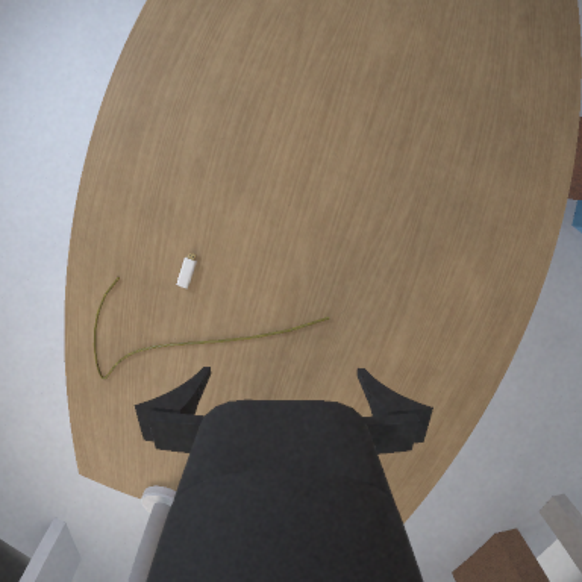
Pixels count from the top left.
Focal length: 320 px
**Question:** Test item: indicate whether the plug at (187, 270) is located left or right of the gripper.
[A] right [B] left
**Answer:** B

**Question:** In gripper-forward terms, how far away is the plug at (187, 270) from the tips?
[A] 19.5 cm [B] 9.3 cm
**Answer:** A

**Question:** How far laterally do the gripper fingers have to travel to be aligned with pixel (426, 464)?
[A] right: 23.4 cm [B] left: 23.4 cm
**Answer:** A

